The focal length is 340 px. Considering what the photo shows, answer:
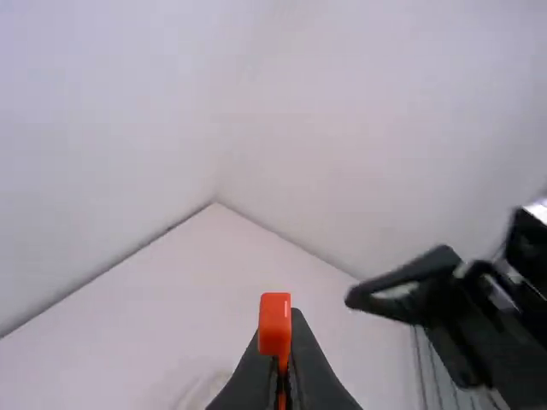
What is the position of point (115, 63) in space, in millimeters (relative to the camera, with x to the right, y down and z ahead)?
(-224, -196, 449)

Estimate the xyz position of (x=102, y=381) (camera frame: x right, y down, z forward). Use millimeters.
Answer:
(-251, 244, 464)

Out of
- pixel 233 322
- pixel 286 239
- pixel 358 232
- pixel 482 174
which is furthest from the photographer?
pixel 286 239

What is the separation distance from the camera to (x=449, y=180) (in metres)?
0.857

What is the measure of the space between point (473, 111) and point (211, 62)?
2.026 feet

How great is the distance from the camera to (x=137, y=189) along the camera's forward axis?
0.634 m

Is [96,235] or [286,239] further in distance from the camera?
[286,239]

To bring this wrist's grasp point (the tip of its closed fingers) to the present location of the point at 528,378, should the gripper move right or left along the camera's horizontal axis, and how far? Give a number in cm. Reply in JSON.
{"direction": "right", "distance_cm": 13.1}

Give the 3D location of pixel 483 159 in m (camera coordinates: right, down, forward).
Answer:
(0.502, -0.121, 0.820)

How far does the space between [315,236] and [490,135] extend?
1.717 ft

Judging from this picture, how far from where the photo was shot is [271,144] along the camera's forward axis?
96.5 cm

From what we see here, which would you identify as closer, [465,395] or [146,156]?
[146,156]

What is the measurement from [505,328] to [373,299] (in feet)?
0.247

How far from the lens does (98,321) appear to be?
0.541m

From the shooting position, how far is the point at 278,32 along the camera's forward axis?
2.834 ft

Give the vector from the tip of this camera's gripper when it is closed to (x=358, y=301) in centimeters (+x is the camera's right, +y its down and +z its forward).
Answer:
(4.9, 2.5, 11.7)

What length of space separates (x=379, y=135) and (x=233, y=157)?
1.399 feet

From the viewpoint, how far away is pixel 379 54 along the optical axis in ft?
2.669

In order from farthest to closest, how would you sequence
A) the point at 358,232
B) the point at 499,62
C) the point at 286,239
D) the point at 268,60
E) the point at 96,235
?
the point at 286,239
the point at 358,232
the point at 268,60
the point at 499,62
the point at 96,235

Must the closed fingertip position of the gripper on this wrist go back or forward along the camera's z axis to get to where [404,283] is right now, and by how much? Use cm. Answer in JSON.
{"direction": "forward", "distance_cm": 11.7}

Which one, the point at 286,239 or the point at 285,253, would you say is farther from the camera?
the point at 286,239

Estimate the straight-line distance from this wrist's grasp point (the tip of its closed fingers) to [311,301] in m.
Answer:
0.759

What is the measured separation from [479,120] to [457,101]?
0.071 metres

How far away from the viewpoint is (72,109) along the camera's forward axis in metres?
0.415

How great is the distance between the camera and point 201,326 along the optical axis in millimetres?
617

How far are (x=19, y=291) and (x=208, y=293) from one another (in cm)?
32.4

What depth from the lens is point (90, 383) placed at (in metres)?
0.457
